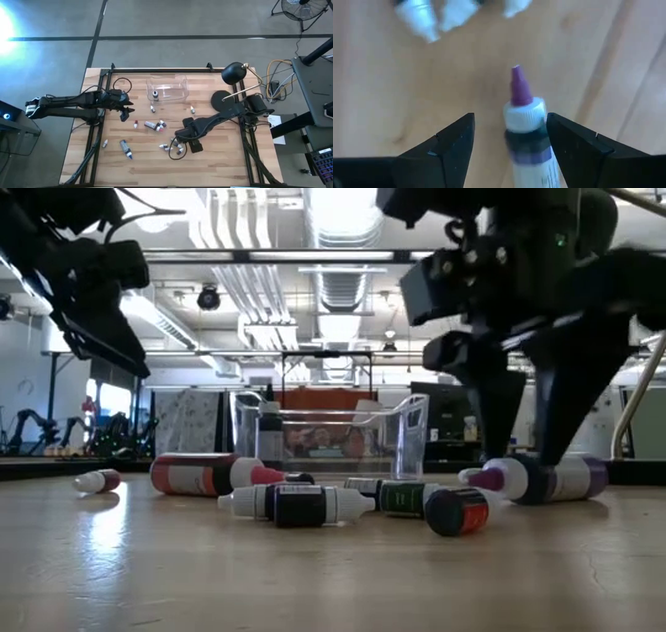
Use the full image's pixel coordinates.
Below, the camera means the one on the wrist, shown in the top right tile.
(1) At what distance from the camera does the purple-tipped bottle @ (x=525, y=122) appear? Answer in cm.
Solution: 10.5 cm
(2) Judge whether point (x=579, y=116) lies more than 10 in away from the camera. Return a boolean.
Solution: false
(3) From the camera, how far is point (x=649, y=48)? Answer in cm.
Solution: 12.8 cm
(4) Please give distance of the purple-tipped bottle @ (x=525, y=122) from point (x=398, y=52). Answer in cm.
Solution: 9.8 cm
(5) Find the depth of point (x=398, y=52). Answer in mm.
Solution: 116 mm
